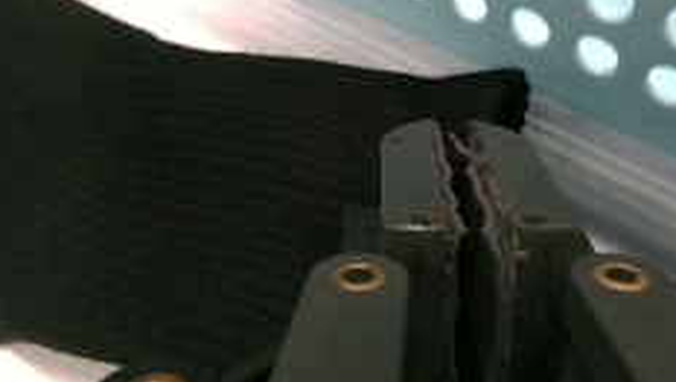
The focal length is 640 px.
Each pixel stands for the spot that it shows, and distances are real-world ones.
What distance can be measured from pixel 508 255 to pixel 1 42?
5.99 inches

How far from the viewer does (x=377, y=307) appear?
0.065m

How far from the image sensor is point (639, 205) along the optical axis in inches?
4.98

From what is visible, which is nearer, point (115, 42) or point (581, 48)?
point (581, 48)

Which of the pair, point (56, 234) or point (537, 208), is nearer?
point (537, 208)

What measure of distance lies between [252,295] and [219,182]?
2.6 centimetres

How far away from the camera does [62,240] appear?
115mm

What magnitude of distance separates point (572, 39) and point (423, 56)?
4.3 cm

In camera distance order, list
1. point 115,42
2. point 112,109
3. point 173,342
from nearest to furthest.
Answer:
point 173,342, point 112,109, point 115,42

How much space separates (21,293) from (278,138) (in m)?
0.049

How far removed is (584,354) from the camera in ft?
0.209

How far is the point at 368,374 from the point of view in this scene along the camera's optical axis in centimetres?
5.7

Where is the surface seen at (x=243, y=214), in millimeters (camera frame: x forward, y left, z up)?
(108, 15, -4)

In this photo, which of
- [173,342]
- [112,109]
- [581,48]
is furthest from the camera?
[112,109]

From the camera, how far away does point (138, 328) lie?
0.328 feet

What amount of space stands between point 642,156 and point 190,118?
97 millimetres

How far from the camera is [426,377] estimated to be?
81mm

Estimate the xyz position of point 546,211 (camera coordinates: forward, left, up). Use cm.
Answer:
(7.8, -2.6, -0.3)

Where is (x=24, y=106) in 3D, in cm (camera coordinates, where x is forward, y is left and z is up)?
(15.2, 7.2, 2.0)

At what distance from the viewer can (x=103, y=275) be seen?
107 mm

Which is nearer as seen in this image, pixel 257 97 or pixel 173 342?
pixel 173 342

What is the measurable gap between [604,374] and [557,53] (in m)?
0.085

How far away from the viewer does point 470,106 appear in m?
0.122
